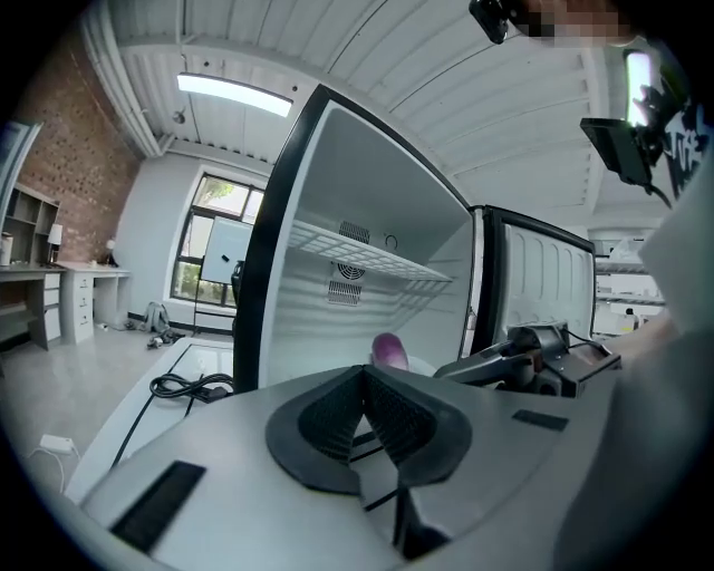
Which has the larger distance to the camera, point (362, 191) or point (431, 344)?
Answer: point (431, 344)
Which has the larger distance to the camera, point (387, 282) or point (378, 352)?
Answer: point (387, 282)
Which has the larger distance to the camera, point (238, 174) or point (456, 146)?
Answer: point (238, 174)
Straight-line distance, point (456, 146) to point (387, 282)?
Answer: 2.306 metres
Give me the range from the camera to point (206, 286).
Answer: 2.034 metres
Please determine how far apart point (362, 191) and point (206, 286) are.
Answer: 2.879 metres
